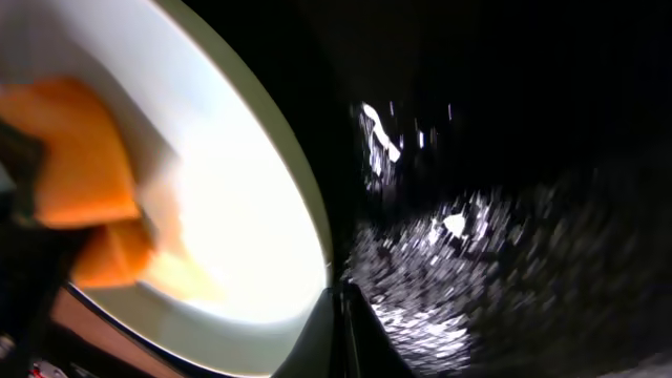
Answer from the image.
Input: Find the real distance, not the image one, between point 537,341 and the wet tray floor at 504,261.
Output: Around 3.3 centimetres.
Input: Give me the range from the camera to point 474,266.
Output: Around 10.1 centimetres.
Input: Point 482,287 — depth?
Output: Around 10.4 centimetres.
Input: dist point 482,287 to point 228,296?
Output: Around 11.3 centimetres.
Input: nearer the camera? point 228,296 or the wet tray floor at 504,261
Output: The wet tray floor at 504,261.
